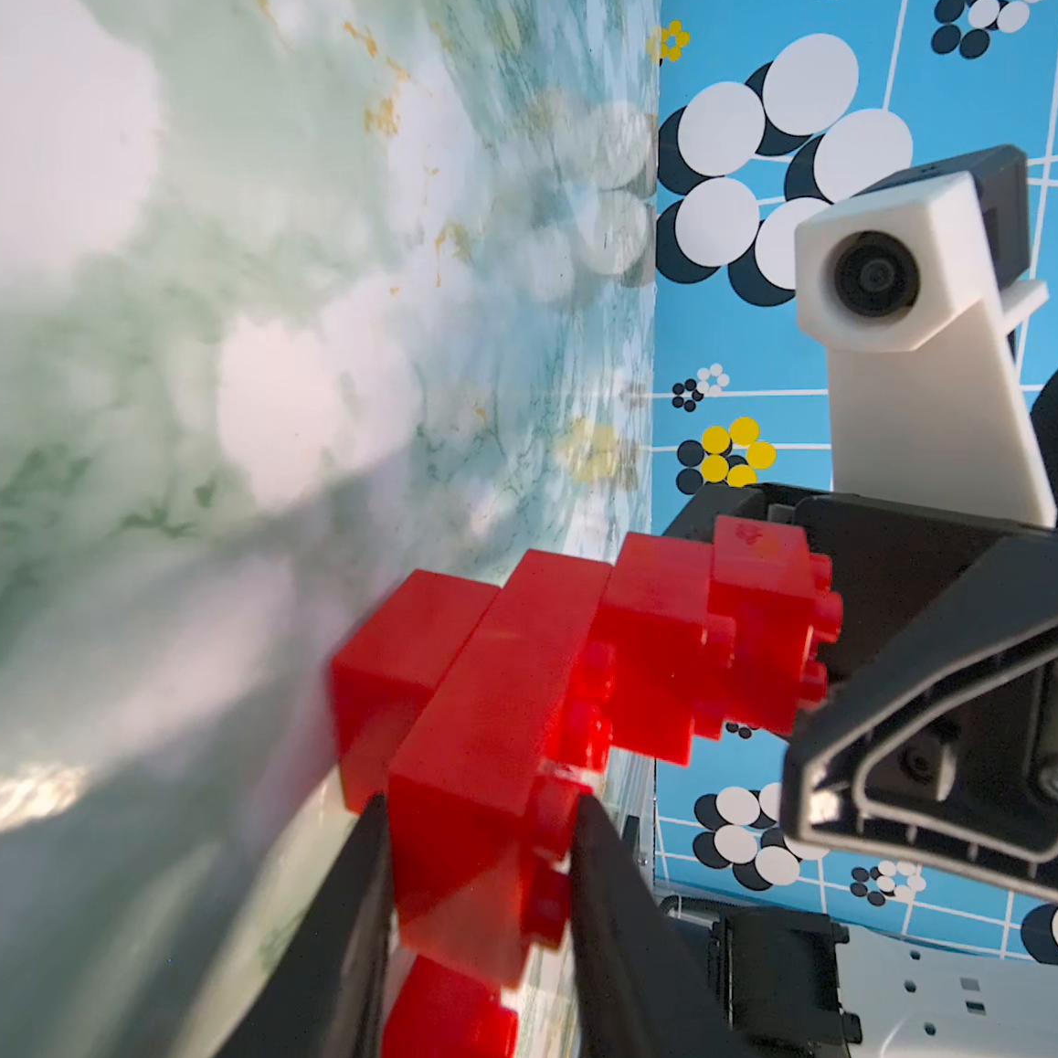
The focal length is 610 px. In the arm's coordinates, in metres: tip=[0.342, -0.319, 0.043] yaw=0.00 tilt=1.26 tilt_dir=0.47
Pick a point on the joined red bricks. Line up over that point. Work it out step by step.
Joined red bricks: at (523, 687)
Where the gripper would land: (316, 797)
Offset right in the image ≈ 0.006 m
Offset up in the image ≈ 0.020 m
Image right, in the arm's axes = (cos(yaw), sin(yaw)) = (cos(0.00), sin(0.00)) = (1.000, 0.000)
Image up, in the arm's axes = (-sin(yaw), cos(yaw)) = (0.000, 1.000)
Move = offset right × image right + offset up × image up = 0.006 × (1.000, 0.000) + 0.020 × (0.000, 1.000) = (0.006, 0.020) m
Target = tip + move = (0.342, -0.319) + (0.006, 0.020) = (0.348, -0.299) m
Length of the move = √(0.006² + 0.020²) = 0.021 m
Lined up before moving (within 0.02 m)? 0.021 ≥ 0.02, so no
